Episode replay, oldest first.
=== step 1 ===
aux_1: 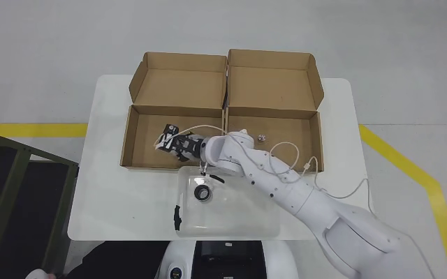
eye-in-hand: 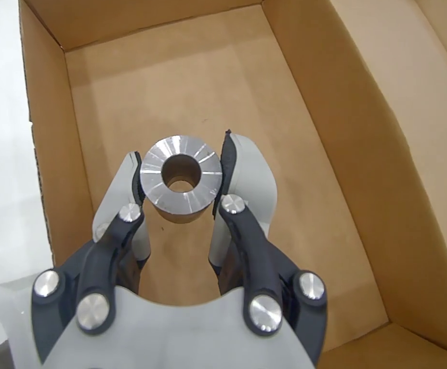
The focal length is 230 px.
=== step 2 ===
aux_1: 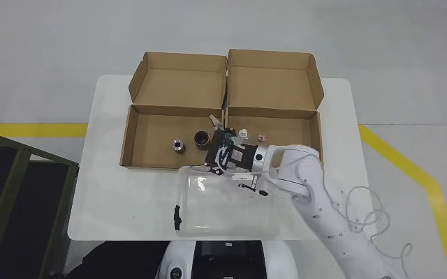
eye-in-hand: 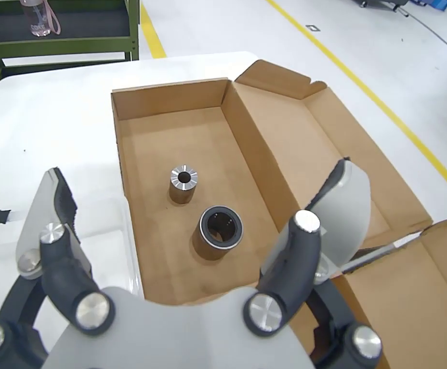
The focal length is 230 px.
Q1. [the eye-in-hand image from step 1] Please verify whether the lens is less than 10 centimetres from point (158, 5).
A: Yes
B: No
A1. B

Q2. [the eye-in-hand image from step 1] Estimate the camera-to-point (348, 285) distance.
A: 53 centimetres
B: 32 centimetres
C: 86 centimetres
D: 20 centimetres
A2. D

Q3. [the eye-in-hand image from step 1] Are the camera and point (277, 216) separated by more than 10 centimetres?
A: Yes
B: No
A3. A

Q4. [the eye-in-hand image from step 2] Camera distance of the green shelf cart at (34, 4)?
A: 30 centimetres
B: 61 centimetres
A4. B

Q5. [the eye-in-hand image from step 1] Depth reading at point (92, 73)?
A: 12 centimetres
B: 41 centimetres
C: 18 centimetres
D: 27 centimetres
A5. C

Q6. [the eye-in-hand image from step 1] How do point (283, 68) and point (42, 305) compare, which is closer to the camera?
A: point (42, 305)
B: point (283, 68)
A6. A

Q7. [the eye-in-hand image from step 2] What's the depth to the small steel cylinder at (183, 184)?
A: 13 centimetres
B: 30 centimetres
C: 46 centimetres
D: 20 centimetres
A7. B

